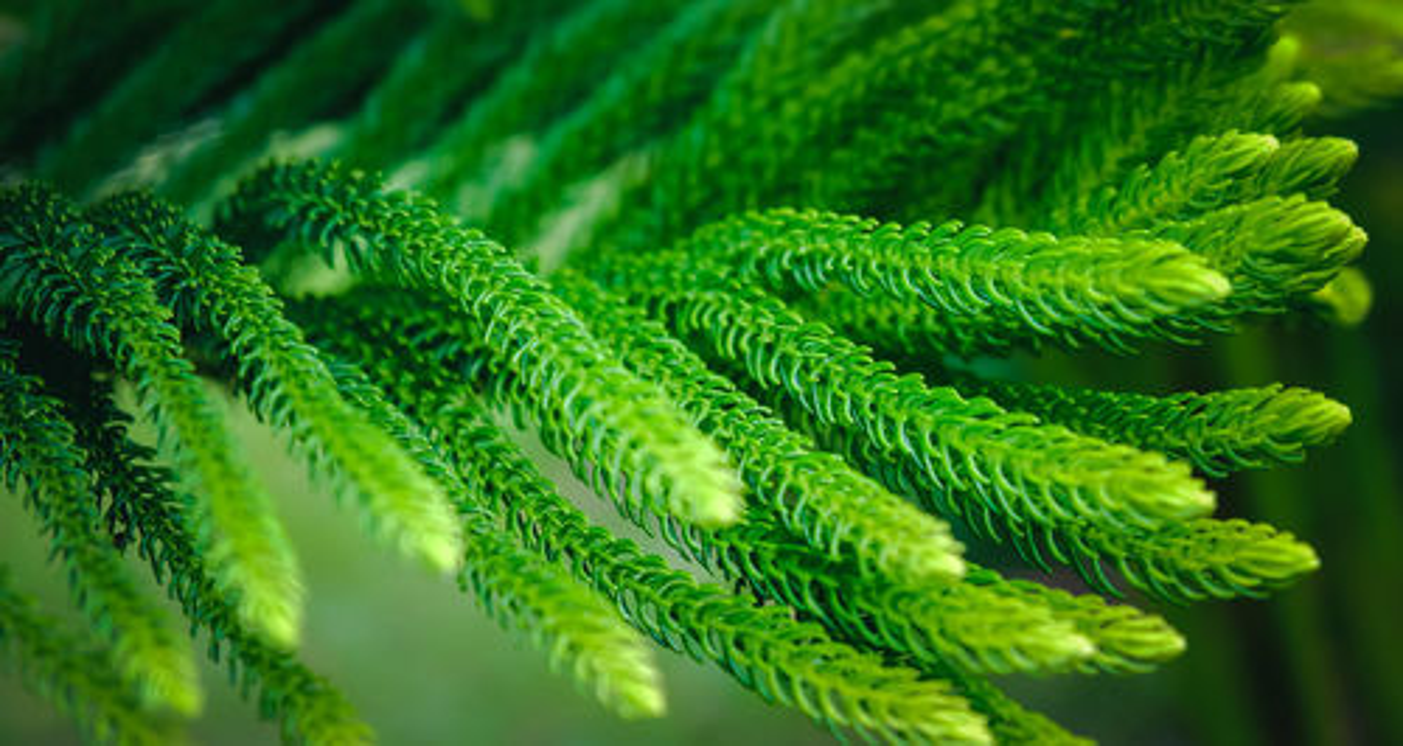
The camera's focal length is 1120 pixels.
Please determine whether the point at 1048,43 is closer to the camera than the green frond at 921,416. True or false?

False

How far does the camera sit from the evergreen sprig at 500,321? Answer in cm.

16 cm

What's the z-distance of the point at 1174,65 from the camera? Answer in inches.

8 in

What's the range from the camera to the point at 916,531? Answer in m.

0.14 m

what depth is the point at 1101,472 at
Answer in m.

0.14 m

